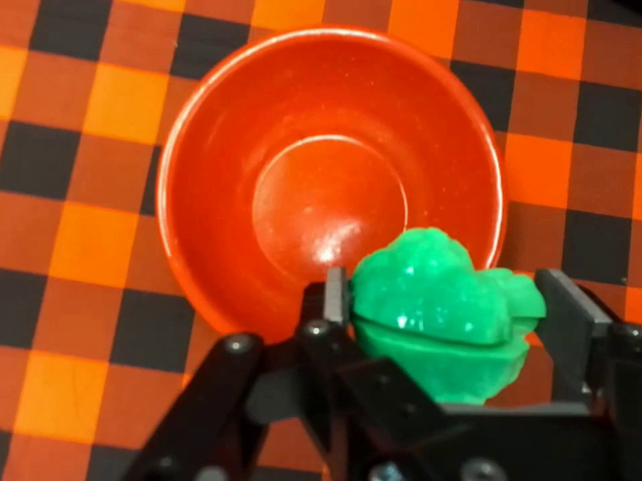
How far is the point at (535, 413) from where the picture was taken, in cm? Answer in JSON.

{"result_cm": 9.6}

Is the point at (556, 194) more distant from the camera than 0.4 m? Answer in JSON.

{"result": false}

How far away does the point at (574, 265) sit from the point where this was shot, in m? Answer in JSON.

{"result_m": 0.278}

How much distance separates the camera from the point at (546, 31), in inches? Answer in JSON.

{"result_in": 11.7}

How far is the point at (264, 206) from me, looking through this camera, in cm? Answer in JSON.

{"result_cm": 28.0}

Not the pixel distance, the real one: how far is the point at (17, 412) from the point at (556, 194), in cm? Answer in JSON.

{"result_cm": 32.3}

